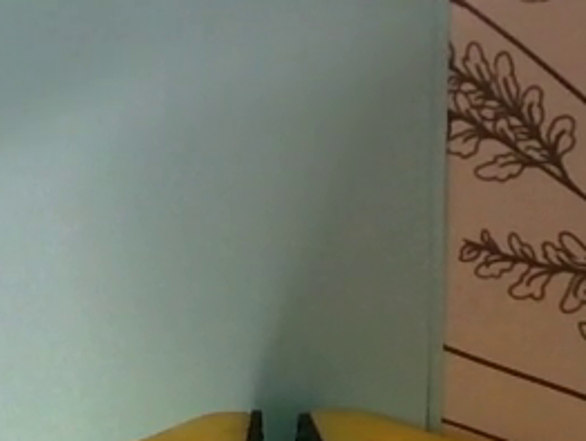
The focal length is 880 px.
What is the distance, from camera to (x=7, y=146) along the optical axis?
0.322ft

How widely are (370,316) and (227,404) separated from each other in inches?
0.89

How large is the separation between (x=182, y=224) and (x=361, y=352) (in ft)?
0.072

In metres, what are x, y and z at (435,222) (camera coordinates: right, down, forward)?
(0.012, 0.000, 0.078)

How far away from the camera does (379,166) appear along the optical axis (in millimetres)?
77

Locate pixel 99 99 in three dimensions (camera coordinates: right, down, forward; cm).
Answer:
(-2.0, -1.2, 8.8)

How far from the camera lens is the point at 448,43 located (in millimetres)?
71

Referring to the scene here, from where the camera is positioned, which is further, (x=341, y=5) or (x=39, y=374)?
(x=39, y=374)

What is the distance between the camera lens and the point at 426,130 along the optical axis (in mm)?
74

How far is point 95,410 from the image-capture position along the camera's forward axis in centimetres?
10.9

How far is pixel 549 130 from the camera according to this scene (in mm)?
69

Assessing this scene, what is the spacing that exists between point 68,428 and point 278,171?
5.2 centimetres

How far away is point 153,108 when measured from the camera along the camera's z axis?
0.085m

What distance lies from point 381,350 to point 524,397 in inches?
0.53

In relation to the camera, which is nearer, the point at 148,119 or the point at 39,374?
the point at 148,119

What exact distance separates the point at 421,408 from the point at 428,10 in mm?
38

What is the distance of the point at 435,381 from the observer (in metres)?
0.085

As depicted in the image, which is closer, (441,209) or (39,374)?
(441,209)

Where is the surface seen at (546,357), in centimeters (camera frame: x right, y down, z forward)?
(2.2, 1.2, 7.8)

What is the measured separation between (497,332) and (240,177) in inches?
1.08

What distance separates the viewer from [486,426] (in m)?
0.084
